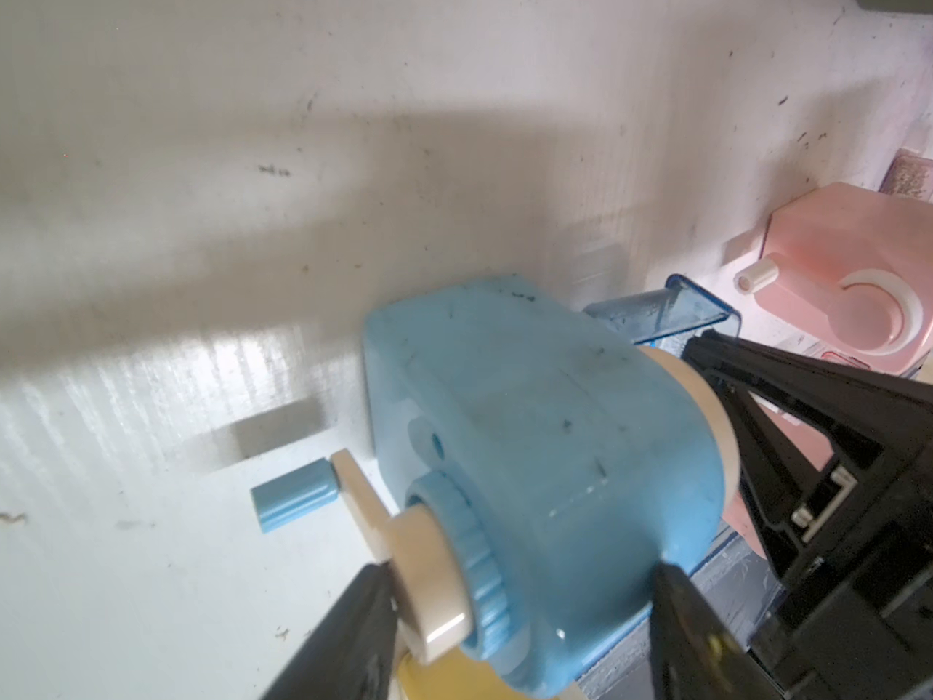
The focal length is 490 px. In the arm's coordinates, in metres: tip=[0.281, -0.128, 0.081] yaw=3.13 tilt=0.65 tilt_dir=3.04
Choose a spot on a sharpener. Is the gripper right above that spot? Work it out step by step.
Sharpener: at (543, 452)
Where the gripper would land: (522, 589)
Offset right in the picture ≈ 0.009 m
Offset up in the picture ≈ 0.025 m
Picture right, in the arm's axes = (cos(yaw), sin(yaw)) = (cos(3.13), sin(3.13)) = (-1.000, 0.012)
Picture up, in the arm's axes = (-sin(yaw), cos(yaw)) = (-0.012, -1.000)
Move = offset right * picture right + offset up * picture up = 0.009 * (-1.000, 0.012) + 0.025 * (-0.012, -1.000) = (-0.009, -0.025) m
Goal = tip + move = (0.281, -0.128) + (-0.009, -0.025) = (0.272, -0.153) m
Distance to move = sqrt((-0.009)^2 + (-0.025)^2) = 0.027 m
Lined up (within 0.02 m)? 0.027 >= 0.02, so no
